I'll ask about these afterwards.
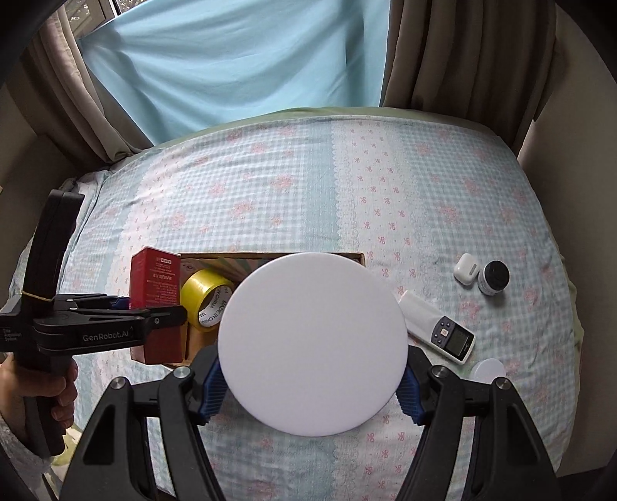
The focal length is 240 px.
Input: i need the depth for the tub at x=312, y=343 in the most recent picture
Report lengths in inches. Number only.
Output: 3.0
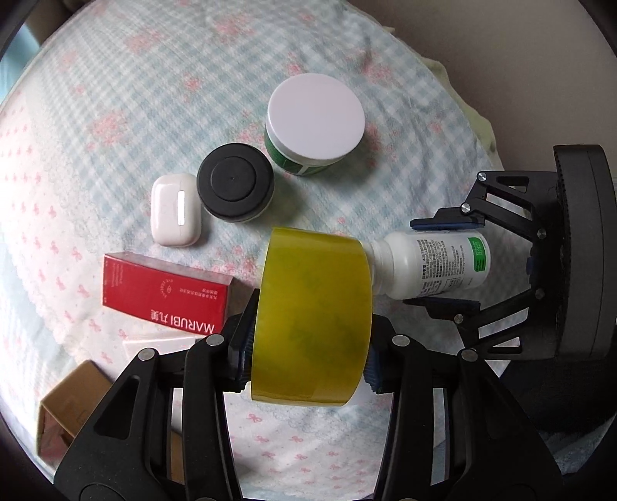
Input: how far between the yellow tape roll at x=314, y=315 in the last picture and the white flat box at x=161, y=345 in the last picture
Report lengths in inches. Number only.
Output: 7.0
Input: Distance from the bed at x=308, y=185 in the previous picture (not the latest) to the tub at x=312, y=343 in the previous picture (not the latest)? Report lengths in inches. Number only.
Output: 17.5
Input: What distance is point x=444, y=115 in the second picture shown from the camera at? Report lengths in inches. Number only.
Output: 8.7
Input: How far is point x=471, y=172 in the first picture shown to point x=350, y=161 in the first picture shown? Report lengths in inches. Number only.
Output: 11.8
